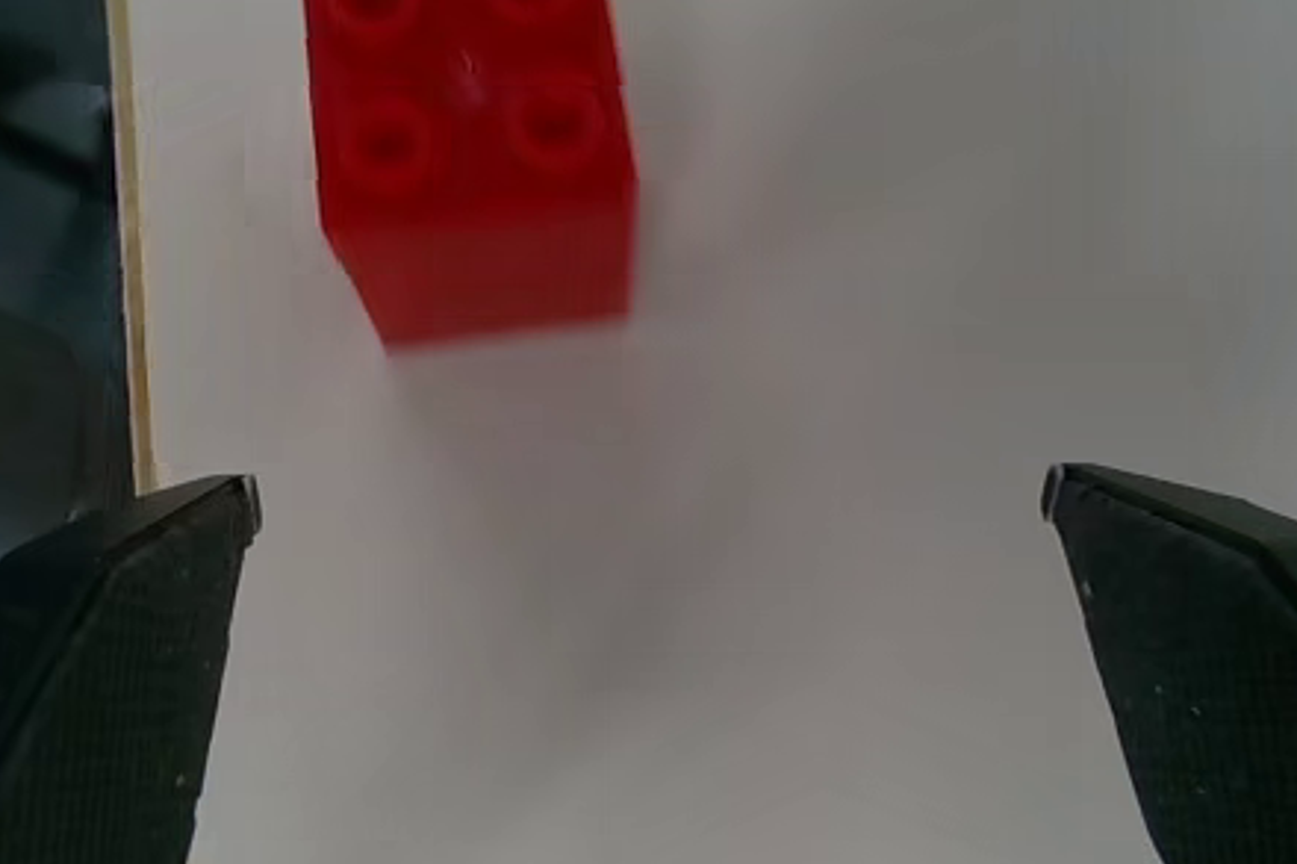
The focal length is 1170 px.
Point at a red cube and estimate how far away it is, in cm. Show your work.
Position in the image: (470, 134)
Endpoints: (315, 161), (628, 122)
Size in pixels = sqrt((628 - 315)^2 + (161 - 122)^2) = 315 px
Real size: about 3.0 cm
Depth = focal length * real size / size in pixels = 1170 * 3.0 / 315 = 11.1 cm
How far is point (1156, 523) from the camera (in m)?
0.087
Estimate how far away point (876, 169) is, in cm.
15.4
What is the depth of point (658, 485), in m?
0.144
